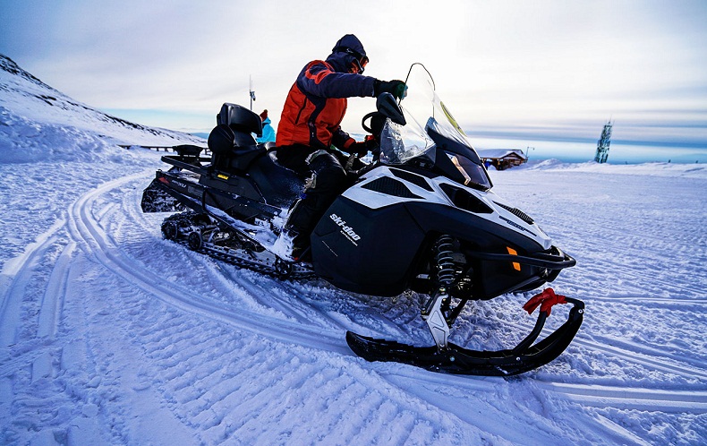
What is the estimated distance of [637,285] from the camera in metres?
3.32

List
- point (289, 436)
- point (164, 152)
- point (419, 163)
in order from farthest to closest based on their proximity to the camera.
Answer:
point (164, 152), point (419, 163), point (289, 436)

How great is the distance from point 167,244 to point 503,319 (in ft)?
10.7

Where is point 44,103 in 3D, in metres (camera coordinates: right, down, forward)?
(-27.80, -10.74, 32.22)

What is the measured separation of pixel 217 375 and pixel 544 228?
17.1ft

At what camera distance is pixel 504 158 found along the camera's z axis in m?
38.3

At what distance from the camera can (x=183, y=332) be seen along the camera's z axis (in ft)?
7.03

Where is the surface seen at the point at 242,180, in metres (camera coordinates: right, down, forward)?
(-1.01, -0.39, 3.29)

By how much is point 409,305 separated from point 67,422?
79.2 inches

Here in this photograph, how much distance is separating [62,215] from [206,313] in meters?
3.35

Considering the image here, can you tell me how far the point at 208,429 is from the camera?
4.81 ft

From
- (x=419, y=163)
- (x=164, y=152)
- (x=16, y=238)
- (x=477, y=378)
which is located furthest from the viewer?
(x=164, y=152)

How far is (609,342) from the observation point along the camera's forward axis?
235cm

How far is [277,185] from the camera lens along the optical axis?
3.06m

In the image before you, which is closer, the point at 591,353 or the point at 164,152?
the point at 591,353

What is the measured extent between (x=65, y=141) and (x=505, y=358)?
14777mm

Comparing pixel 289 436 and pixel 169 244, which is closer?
pixel 289 436

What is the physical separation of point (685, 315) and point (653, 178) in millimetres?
19386

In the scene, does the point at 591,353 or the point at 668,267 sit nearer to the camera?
the point at 591,353

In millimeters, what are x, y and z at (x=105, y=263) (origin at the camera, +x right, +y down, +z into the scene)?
(-2144, 352, 3094)

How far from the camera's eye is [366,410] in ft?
5.35

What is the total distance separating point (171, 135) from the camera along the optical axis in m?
38.2

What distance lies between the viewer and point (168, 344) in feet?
6.61
